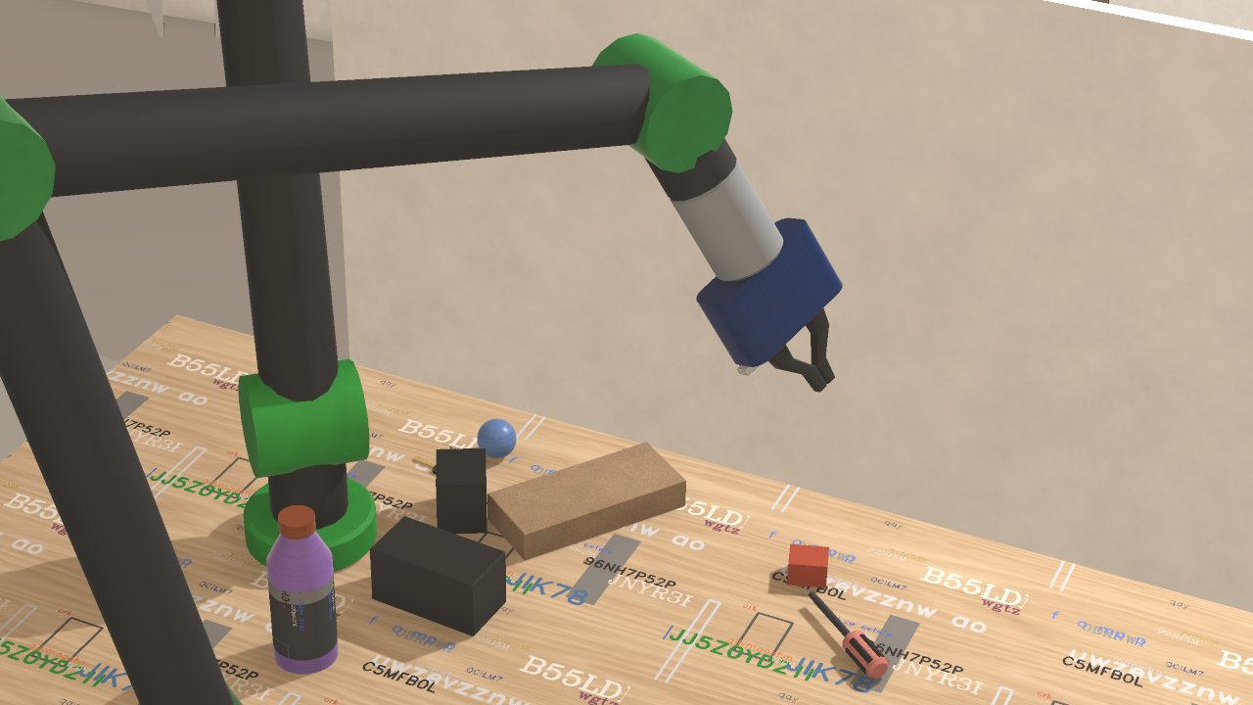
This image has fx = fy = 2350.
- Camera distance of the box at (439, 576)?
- Maybe 201 centimetres.
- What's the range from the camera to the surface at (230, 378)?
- It's 236 centimetres away.
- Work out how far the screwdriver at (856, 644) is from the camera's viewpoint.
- It's roughly 199 centimetres from the lens.
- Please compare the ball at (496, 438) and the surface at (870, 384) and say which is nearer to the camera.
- Closer: the ball at (496, 438)
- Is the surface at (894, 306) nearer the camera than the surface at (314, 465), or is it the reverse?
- The surface at (314, 465), it seems.
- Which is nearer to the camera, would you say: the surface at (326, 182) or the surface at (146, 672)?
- The surface at (146, 672) is closest.
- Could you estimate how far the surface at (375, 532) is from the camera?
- The camera is 213 centimetres from the surface at (375, 532).
